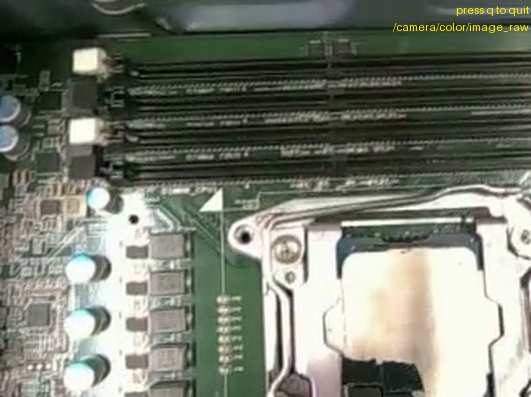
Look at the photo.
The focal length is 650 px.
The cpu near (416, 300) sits 7 inches from the camera.
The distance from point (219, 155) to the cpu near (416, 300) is 3 inches.
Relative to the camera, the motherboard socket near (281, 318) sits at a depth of 7 inches.
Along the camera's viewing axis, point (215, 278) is 8 inches out.
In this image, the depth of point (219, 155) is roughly 8 inches.
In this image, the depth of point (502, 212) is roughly 7 inches.
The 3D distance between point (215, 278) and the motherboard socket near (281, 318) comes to 1 inch.
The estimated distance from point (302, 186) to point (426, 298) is 2 inches.
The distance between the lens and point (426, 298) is 7 inches.
